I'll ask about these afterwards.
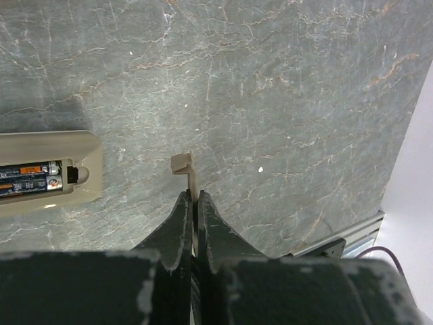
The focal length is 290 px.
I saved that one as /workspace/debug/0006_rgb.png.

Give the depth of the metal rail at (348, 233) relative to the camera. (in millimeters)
608 millimeters
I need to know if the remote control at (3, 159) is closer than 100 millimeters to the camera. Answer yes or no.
No
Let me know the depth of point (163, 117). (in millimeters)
235 millimeters
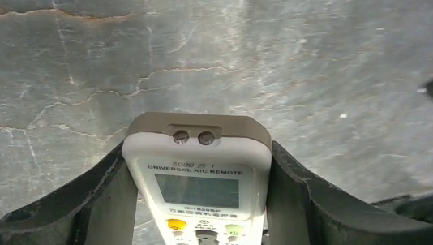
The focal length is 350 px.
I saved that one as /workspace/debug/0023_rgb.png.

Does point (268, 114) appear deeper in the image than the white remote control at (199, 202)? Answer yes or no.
Yes
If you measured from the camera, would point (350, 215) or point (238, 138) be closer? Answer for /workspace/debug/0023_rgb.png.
Point (350, 215)
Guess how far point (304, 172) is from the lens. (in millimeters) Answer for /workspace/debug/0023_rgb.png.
108 millimeters
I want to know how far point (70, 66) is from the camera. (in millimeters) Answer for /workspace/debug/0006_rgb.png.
178 millimeters
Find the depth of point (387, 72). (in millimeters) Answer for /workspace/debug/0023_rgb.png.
281 millimeters
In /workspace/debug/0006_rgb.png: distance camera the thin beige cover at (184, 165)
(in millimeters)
130 millimeters
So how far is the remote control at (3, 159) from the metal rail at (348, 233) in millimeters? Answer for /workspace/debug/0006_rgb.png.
615 millimeters
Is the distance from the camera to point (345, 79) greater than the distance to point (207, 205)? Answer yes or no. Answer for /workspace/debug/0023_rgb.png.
Yes
